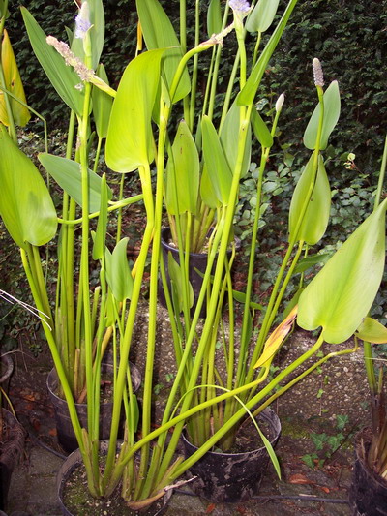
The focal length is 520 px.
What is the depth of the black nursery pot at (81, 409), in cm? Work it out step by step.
Edge pixels: (46, 386), (140, 386)
Physical size ≈ 23.4 cm
Size in the image = 140 - 46 = 94 px
Distance = focal length × physical size / size in the image = 520 × 23.4 / 94 = 129.4 cm
